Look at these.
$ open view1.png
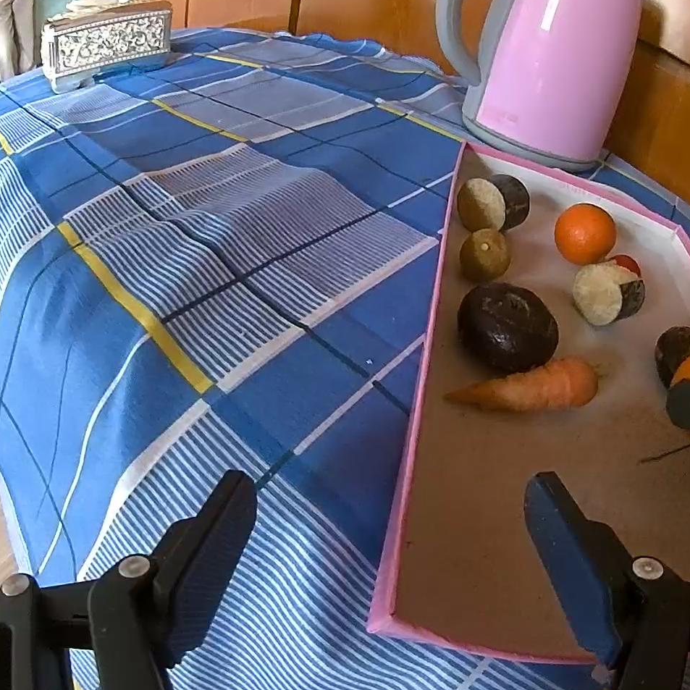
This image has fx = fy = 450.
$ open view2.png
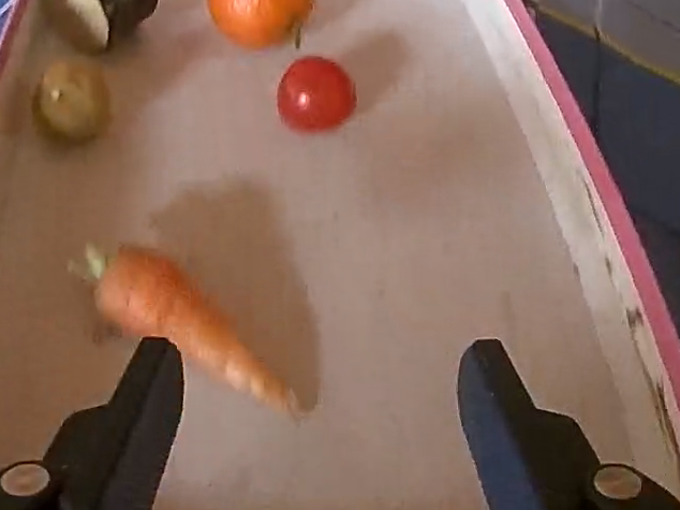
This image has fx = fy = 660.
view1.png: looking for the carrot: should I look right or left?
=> right
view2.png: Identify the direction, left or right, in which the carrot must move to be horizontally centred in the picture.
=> right
